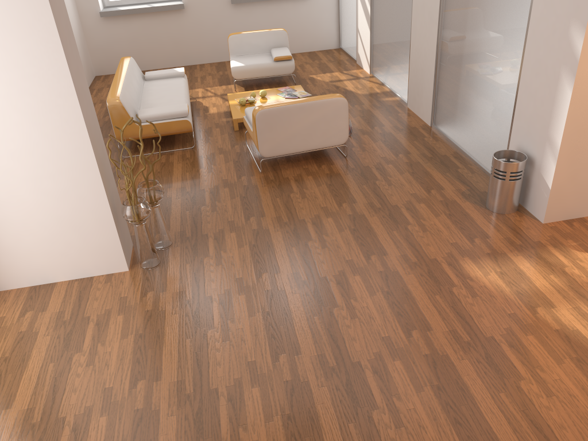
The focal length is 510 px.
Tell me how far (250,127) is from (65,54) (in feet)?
7.68

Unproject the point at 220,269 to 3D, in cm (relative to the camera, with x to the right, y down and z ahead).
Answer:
(-53, 36, 370)

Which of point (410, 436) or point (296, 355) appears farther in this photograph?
point (296, 355)

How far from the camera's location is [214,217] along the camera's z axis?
4.34 meters

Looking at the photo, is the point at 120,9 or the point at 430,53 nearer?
the point at 430,53

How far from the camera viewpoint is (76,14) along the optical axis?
8.01 meters

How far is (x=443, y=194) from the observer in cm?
441

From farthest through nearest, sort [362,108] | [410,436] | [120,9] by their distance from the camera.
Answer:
1. [120,9]
2. [362,108]
3. [410,436]

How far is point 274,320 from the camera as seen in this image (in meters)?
3.20

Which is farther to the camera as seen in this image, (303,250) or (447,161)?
(447,161)

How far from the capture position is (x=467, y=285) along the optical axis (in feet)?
11.0

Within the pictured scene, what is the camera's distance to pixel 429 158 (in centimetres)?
504

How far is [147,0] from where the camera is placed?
852cm

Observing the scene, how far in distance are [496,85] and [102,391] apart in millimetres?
3772

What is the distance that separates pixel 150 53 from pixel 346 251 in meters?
6.39

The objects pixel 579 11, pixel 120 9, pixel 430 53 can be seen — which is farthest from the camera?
pixel 120 9

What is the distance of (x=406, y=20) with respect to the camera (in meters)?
5.99

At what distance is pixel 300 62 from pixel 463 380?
6829 millimetres

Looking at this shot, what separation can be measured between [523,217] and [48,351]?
3527 millimetres

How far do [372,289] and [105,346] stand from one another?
172 centimetres

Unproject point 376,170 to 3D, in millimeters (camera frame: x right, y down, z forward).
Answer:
(797, -483, 4892)

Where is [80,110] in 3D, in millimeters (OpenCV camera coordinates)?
(-1307, -674, 3120)

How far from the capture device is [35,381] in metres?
2.90
